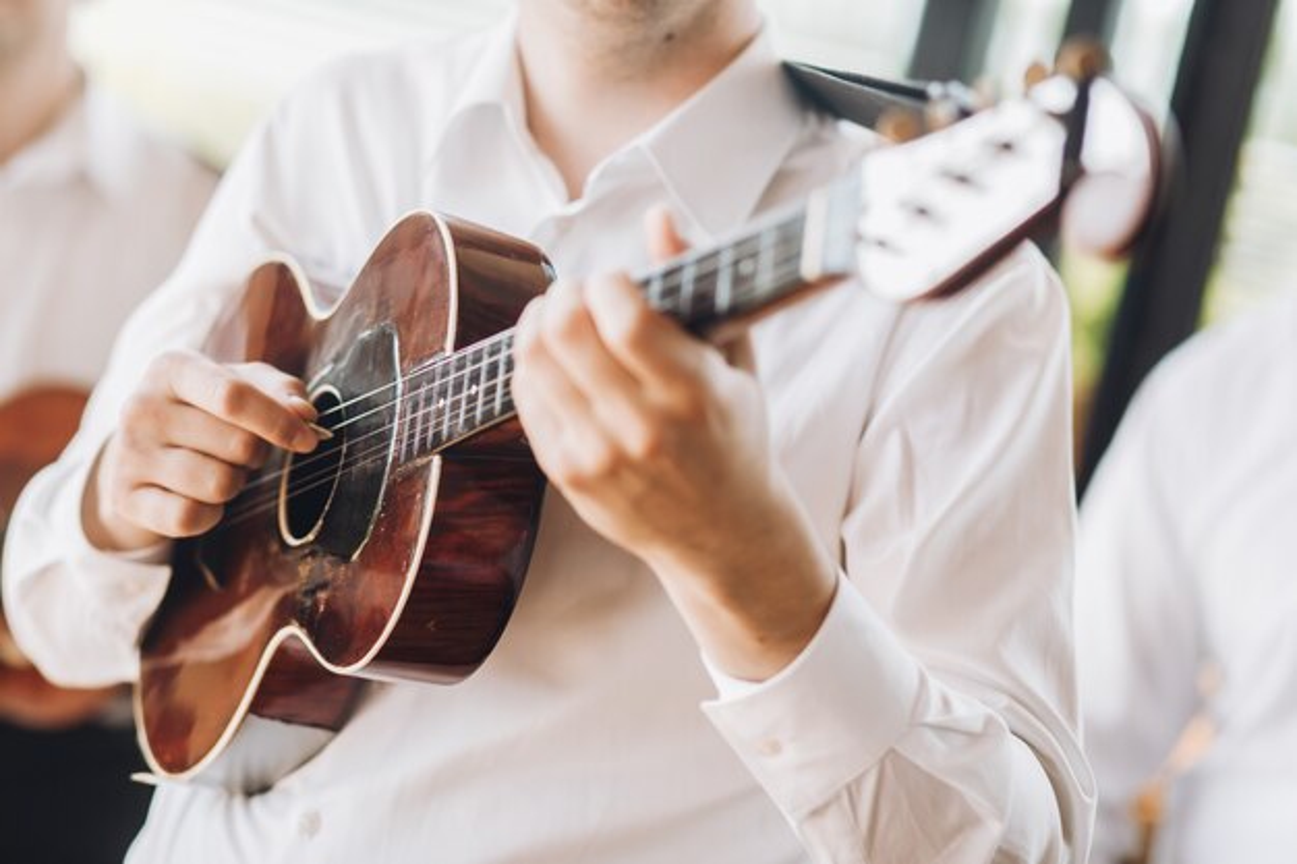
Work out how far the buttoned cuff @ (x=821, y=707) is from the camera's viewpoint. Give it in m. Looks like 0.979 m.
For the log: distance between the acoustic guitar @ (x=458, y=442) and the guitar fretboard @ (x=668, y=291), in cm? It comes to 17.0 cm.
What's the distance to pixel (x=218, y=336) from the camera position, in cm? About 129.7 cm from the camera.
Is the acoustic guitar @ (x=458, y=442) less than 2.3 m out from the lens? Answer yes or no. Yes
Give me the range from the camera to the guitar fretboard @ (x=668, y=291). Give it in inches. The depth is 35.6 in.
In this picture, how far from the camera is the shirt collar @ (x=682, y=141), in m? About 1.175 m.
